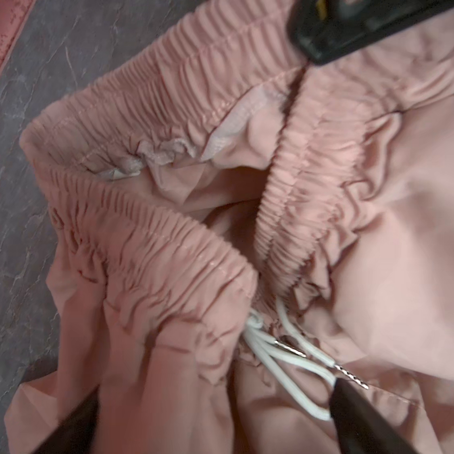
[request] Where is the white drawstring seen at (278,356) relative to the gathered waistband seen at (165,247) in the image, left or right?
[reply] Right
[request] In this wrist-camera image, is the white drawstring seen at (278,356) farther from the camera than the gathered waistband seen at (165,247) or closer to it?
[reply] Farther
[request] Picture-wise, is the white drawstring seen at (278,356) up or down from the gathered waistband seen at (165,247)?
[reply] Down
